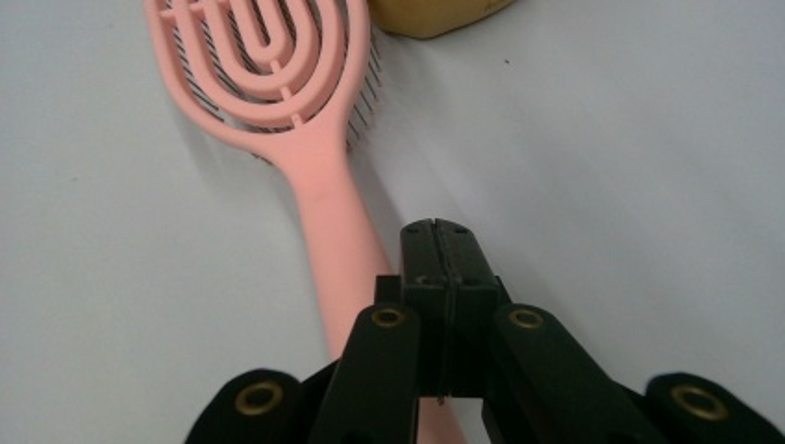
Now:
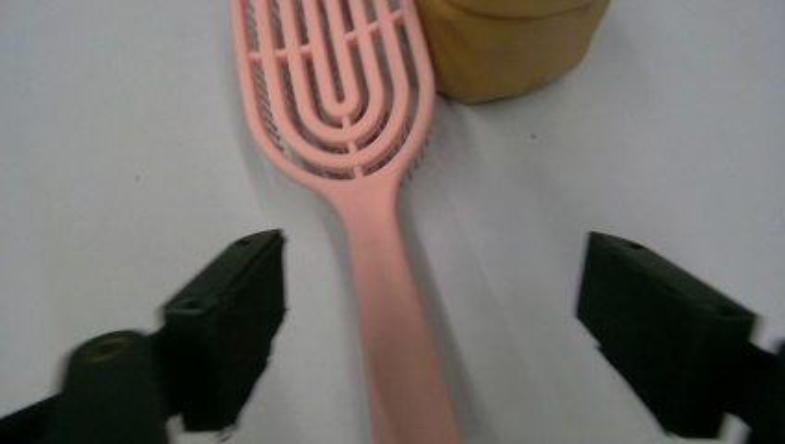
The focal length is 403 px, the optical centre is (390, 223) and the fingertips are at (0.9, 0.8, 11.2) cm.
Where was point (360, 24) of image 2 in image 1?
out of view
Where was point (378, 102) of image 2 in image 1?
[306, 37]
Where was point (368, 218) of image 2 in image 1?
[313, 169]
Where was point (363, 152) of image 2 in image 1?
[299, 96]
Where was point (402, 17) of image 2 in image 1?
out of view
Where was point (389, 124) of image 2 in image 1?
[322, 59]
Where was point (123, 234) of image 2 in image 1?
[65, 241]
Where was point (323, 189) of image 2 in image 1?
[260, 146]
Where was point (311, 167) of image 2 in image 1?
[247, 126]
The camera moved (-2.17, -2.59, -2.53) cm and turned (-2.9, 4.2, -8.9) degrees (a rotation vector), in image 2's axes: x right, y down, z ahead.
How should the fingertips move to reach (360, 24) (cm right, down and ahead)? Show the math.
In image 1: out of view, so can't triangulate
Depth by eye ≈ 15.5 cm
Right of the camera = (x - centre x) * depth / focal length = (360 - 390) * 15.5 / 403 = -1.2 cm
Down from the camera = (y - centre y) * depth / focal length = (24 - 223) * 15.5 / 403 = -7.7 cm
From the fingertips = (right, down, depth) - fingertips = (-1.2, -7.7, 15.5) - (0.9, 0.8, 11.2) = (-2.1, -8.5, 4.3) cm
Between the fingers? no
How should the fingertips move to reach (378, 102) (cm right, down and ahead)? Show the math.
In image 1: (306, 37)
Lens distortion: small
Without the rotation = (306, 37) rotated by (2.9, -4.2, 8.9) degrees = (305, -5)
Parallax in y = -5 - 102 = -107 px
Pixels from centre = -5 - 223 = -228 px
Depth = (focal length * move down - pixels from centre * move ahead) / parallax = (403 * (-2.59) - (-228) * (-2.53)) / (-107) = (-1043.77 - 576.84) / (-107) = -1620.61 / (-107) = 15.1 cm
Right of the camera = (x - centre x) * depth / focal length = (378 - 390) * 15.1 / 403 = -0.4 cm
Down from the camera = (y - centre y) * depth / focal length = (102 - 223) * 15.1 / 403 = -4.5 cm
From the fingertips = (right, down, depth) - fingertips = (-0.4, -4.5, 15.1) - (0.9, 0.8, 11.2) = (-1.3, -5.3, 3.9) cm
Between the fingers? no
